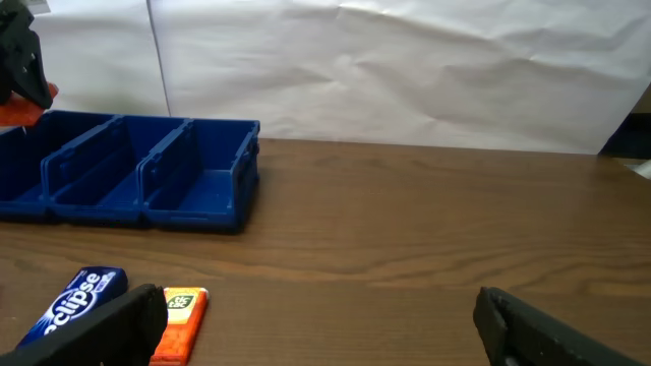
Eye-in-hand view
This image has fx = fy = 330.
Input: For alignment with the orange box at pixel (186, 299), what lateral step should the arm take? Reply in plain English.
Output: With respect to the gripper tips, the lateral displacement of the orange box at pixel (186, 299) is 11.9 cm left.
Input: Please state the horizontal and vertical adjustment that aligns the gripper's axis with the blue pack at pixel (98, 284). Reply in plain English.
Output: To line the gripper up with the blue pack at pixel (98, 284) in its own frame, it should move 19.3 cm left and 13.1 cm down.
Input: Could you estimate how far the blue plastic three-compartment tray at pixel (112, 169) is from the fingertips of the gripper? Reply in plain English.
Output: Distance from the claw tips to the blue plastic three-compartment tray is estimated at 44.9 cm.
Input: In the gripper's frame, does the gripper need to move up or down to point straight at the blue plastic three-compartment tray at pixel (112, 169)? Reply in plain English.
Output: In the gripper's frame, the vertical direction toward the blue plastic three-compartment tray at pixel (112, 169) is down.
